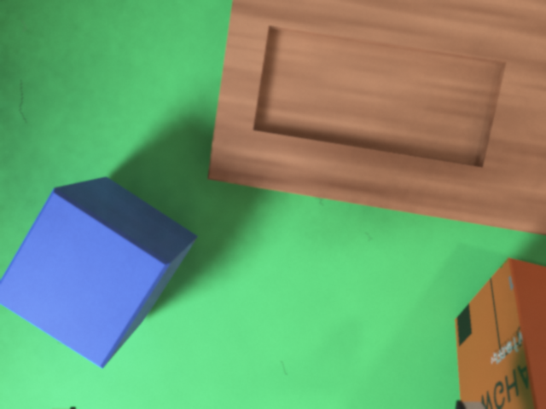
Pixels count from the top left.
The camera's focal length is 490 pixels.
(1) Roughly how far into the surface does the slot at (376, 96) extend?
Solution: 0.4 cm.
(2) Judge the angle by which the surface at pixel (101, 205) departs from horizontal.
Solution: 90°.
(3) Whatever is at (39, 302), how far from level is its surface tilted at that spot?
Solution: 0°.
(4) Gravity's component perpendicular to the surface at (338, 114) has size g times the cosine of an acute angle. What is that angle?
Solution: 0°.
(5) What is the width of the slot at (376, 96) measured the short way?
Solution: 3.1 cm.
